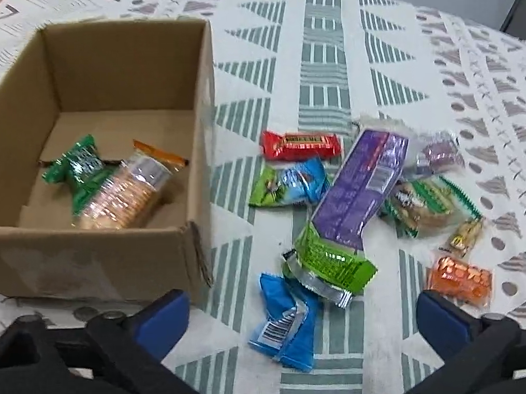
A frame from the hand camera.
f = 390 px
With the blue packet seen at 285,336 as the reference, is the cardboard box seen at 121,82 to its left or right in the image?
left
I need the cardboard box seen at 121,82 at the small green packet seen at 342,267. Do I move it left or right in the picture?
right
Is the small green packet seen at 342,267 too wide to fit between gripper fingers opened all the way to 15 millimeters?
yes
